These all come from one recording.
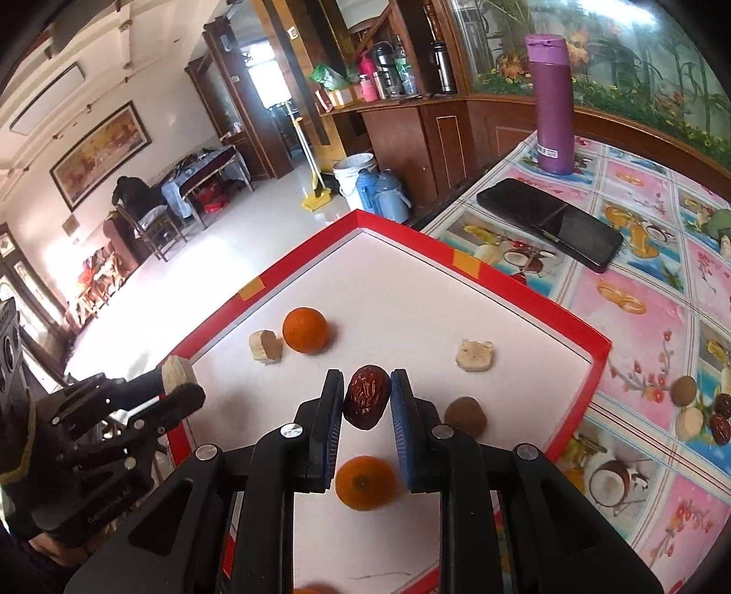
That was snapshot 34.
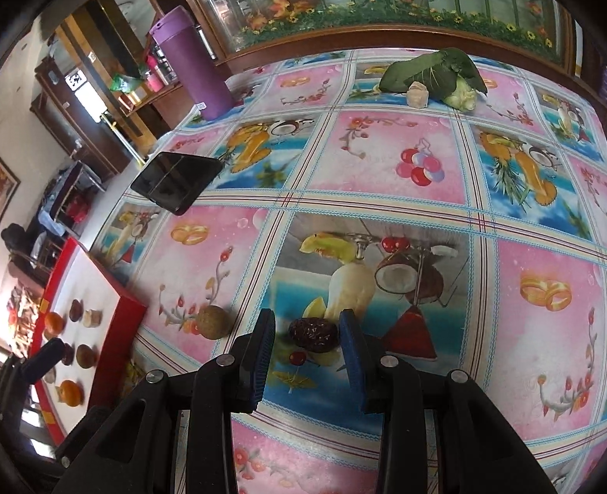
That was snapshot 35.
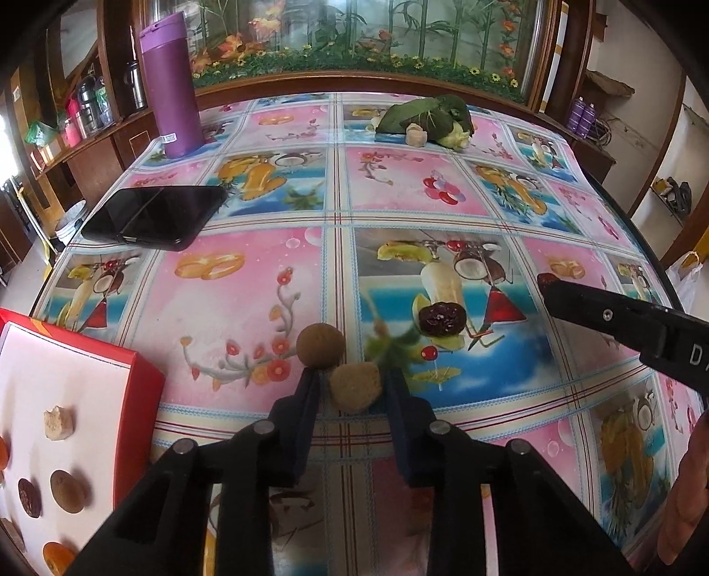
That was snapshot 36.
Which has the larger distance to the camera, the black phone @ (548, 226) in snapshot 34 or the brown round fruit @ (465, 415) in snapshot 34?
the black phone

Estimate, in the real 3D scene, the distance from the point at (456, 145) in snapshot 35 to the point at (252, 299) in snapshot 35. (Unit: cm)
21.4 centimeters

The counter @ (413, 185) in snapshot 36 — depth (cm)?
23.0 centimeters

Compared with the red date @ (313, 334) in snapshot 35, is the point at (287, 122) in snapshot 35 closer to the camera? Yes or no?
no

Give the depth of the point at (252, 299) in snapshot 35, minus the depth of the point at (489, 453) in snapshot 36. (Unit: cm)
8.3 centimeters

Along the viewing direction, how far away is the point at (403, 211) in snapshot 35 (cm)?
15.1 centimeters

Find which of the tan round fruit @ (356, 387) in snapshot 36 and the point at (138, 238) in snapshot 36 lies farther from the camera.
the point at (138, 238) in snapshot 36

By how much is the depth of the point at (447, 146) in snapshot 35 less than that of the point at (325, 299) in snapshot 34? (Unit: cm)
7.4 centimeters

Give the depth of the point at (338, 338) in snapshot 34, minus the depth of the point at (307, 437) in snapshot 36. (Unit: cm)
12.6 centimeters

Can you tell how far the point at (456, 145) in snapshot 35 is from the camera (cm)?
17.0 centimeters

